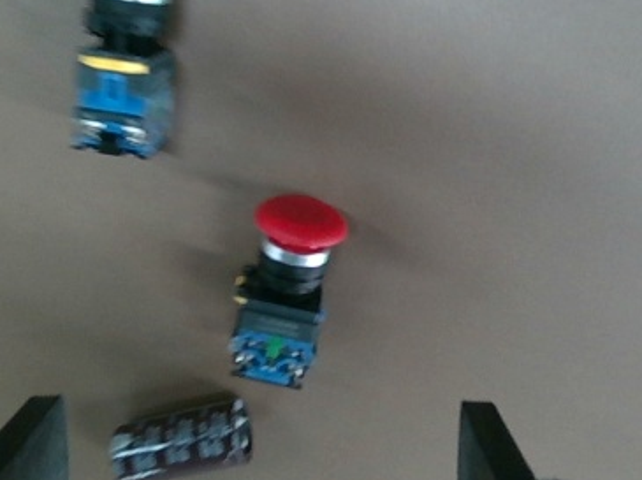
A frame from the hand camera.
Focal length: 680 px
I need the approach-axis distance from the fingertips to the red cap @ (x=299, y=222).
4.7 inches
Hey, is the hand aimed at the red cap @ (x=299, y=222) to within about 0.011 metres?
no
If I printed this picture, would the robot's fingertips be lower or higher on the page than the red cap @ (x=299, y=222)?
lower
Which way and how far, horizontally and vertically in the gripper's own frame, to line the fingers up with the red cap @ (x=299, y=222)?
right 0.2 inches, up 1.0 inches
